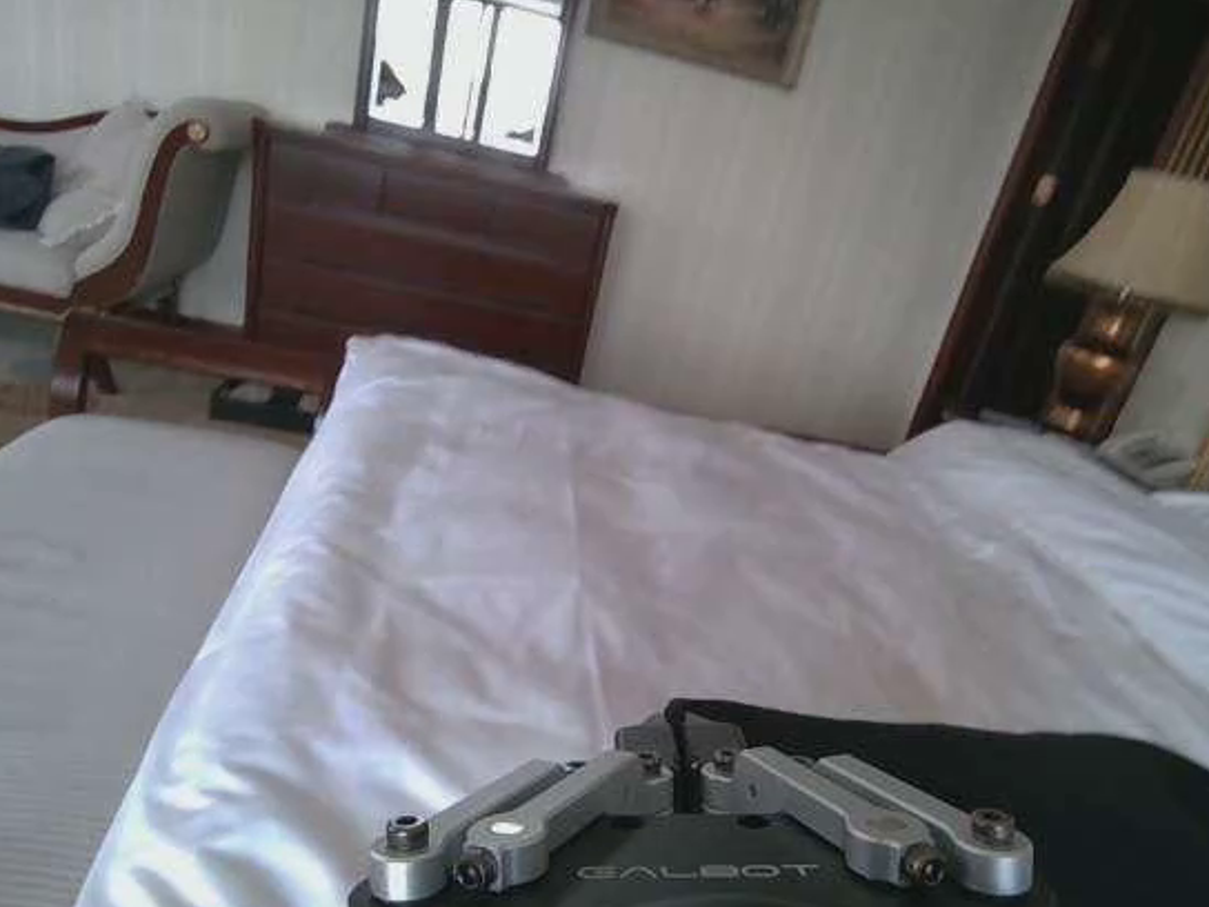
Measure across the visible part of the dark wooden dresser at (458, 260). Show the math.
Actual size ≈ 113.7 cm
Opposite edges: (251, 229), (598, 281)
Size in the image = √((598 - 251)² + (281 - 229)²) = 351 px
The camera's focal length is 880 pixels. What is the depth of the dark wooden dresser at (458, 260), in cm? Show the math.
Distance = focal length × actual size / size in the image = 880 × 113.7 / 351 = 285.1 cm
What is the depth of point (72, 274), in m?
2.554
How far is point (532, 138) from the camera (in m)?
3.200
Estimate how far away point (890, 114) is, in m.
3.359
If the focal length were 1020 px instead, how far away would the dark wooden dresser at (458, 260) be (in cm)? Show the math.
Distance = focal length × actual size / size in the image = 1020 × 113.7 / 351 = 330.4 cm
